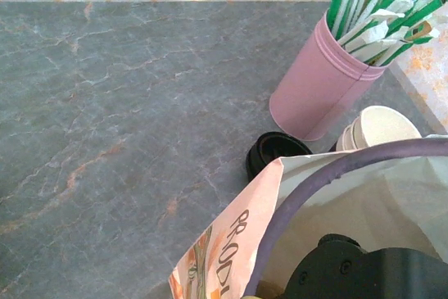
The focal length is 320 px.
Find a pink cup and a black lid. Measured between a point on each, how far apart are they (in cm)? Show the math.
Pink cup: at (325, 79), depth: about 40.1 cm
Black lid: at (273, 145), depth: about 43.0 cm
Difference in the image plane: about 9.9 cm
Depth difference = 43.0 - 40.1 = 2.9 cm
Total distance = sqrt(difference in the image plane^2 + depth difference^2) = sqrt(9.9^2 + 2.9^2) = 10.3 cm
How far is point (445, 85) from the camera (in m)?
0.664
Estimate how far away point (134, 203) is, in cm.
36.9
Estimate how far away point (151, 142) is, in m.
0.409
